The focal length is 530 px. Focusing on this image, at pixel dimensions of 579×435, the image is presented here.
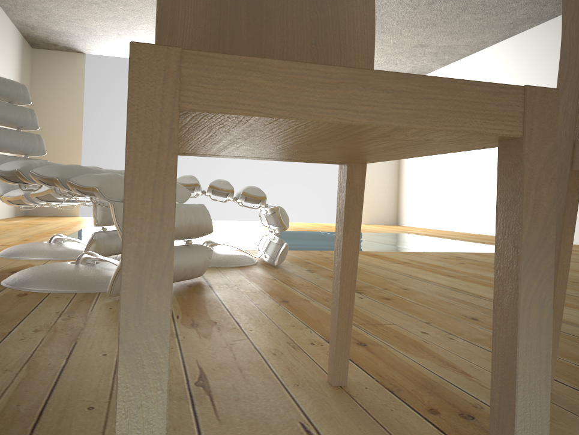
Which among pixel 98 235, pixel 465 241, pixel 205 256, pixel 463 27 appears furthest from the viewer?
pixel 463 27

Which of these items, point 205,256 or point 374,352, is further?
point 205,256

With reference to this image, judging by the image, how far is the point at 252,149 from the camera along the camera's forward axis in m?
0.72

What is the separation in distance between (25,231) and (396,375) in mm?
4219

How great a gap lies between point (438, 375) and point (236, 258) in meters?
1.73

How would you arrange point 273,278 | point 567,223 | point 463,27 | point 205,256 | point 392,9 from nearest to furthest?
point 567,223, point 205,256, point 273,278, point 392,9, point 463,27

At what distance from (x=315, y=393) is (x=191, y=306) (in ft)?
2.51

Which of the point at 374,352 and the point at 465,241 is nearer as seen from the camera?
the point at 374,352

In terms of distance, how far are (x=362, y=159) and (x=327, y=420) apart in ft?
1.28

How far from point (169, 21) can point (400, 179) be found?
871 cm

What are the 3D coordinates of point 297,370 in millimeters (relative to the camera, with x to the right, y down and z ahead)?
(16, 290, 1024)

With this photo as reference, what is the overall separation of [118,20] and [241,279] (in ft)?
17.2

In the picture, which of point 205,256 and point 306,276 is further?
point 306,276

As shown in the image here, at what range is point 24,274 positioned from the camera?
6.05ft

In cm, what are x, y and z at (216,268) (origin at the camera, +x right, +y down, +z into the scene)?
(-34, 24, 251)

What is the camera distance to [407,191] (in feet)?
29.5

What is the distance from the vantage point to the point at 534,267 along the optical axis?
0.51 meters

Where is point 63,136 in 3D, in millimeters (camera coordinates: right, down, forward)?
(-3350, -1199, 7848)

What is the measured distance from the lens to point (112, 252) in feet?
8.72

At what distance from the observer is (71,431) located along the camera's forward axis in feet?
2.39

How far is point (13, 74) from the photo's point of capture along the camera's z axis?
6724 mm

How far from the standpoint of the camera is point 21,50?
710 centimetres

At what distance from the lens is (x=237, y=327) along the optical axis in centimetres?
135
